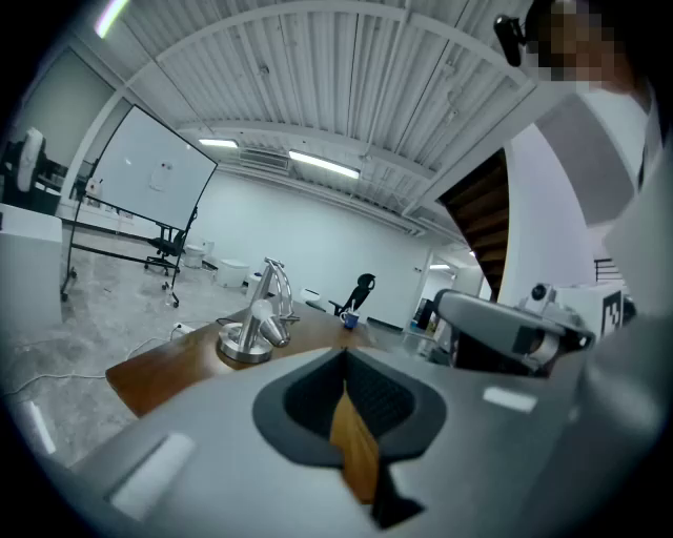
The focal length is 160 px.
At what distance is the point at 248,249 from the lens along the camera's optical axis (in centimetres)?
316.0

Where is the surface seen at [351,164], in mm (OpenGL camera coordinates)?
(204, 1719, -2334)

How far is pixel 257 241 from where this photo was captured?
3169 millimetres

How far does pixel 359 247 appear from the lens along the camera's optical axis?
3228 mm

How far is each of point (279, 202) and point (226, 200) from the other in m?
1.386

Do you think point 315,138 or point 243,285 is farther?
point 243,285

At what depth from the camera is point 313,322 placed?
30.78 inches

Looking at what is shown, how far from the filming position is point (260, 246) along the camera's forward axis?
10.398 ft

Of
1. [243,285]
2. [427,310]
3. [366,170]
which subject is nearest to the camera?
[366,170]

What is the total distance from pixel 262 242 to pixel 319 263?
131.8 centimetres

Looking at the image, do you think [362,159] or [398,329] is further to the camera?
[398,329]

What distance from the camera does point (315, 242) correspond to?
3.202 m

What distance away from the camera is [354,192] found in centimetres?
308.1

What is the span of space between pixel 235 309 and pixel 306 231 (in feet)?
6.511

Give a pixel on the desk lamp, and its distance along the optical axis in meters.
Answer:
[256, 322], 0.341 meters

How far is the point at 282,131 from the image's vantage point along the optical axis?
1781 mm

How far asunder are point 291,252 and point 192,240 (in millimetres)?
2448

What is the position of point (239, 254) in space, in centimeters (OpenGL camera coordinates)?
(-220.4, 30.3, -315.1)
